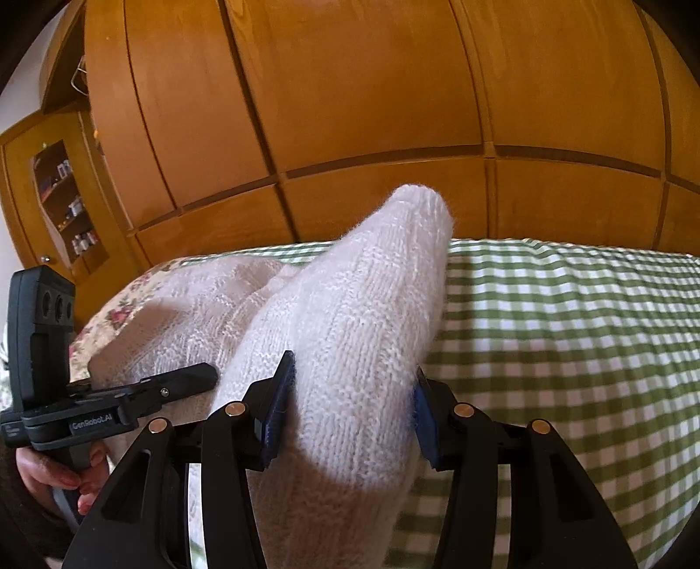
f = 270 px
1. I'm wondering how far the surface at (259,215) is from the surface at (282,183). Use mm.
Roughly 102 mm.
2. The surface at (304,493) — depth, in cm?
7.1 cm.
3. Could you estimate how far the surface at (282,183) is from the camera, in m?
It's about 0.495 m away.
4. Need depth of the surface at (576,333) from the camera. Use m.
Approximately 0.201 m.
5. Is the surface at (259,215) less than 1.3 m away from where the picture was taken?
Yes
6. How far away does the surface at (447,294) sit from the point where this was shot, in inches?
It's roughly 11.8 in from the lens.
